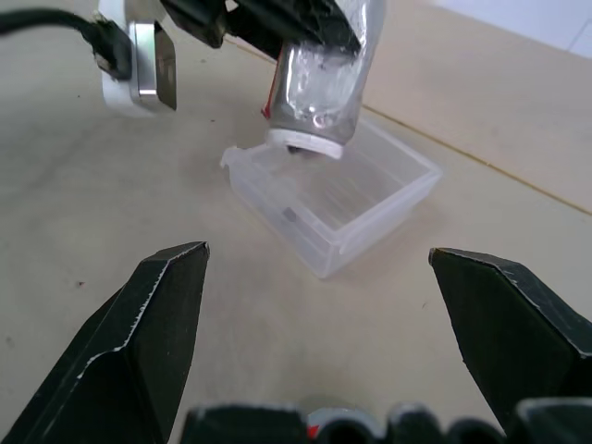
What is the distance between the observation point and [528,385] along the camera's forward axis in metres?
0.066

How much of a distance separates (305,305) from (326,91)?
0.391 feet

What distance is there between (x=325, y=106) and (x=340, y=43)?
1.24 inches

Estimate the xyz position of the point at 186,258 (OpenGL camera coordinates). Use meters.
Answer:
(-0.025, -0.009, -0.085)

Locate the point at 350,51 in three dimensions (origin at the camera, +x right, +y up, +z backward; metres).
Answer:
(0.030, 0.086, -0.185)

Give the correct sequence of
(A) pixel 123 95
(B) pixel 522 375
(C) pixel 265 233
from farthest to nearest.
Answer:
(C) pixel 265 233 → (A) pixel 123 95 → (B) pixel 522 375

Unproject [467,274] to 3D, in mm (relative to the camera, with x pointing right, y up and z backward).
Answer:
(41, -13, -85)

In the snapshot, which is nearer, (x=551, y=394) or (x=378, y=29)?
(x=551, y=394)

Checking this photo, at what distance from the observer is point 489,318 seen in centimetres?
7.6

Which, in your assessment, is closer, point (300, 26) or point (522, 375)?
point (522, 375)

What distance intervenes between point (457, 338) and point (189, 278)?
6.8 cm

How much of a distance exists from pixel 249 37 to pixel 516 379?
0.219 m

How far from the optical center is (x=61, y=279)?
0.202 metres

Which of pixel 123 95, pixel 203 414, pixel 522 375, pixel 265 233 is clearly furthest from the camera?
pixel 265 233

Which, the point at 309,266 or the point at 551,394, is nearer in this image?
the point at 551,394

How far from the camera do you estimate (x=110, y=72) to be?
16.6 cm

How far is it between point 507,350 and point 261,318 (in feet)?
0.475

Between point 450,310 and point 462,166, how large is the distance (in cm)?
26.1

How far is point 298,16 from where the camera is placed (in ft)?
0.576

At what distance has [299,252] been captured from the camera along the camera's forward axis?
232 millimetres

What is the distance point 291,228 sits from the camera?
0.230 m

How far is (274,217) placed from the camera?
0.786 ft

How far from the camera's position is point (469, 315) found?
0.084m
